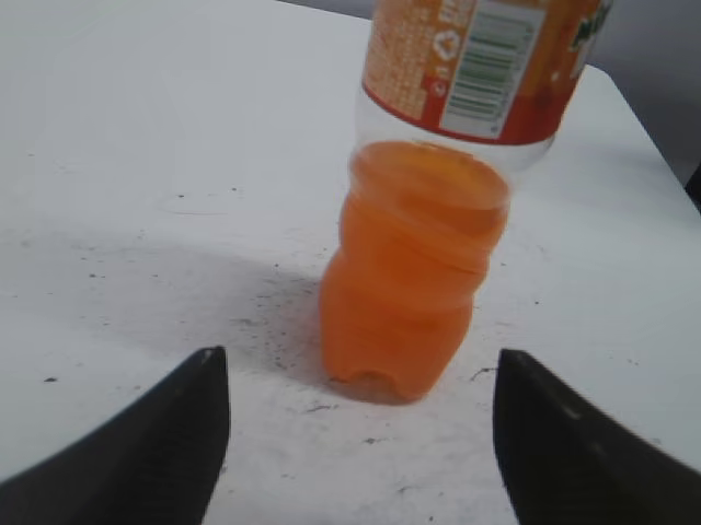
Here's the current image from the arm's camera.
The real-world distance between the bottle at (422, 264) and the spot at (331, 293) is approximately 1.6 inches.
Between the spot at (187, 310) and the spot at (466, 269), the distance is 4.5 inches.
A straight line from the spot at (427, 105) to the spot at (265, 149) would be 8.4 inches long.
The camera depth at the spot at (209, 232) is 10.3 inches.
The spot at (449, 346) lies at a distance from the spot at (209, 232) of about 5.2 inches.
Measured from the camera, the bottle at (422, 264) is 6.7 inches away.
